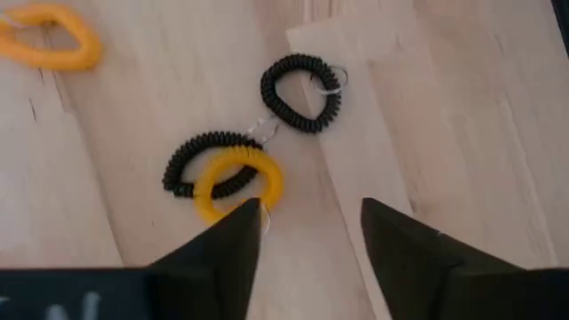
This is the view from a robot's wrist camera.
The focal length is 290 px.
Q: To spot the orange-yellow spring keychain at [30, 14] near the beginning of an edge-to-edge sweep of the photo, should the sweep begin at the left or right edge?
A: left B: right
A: A
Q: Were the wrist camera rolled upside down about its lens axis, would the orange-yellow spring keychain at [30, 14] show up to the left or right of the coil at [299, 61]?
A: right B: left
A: A
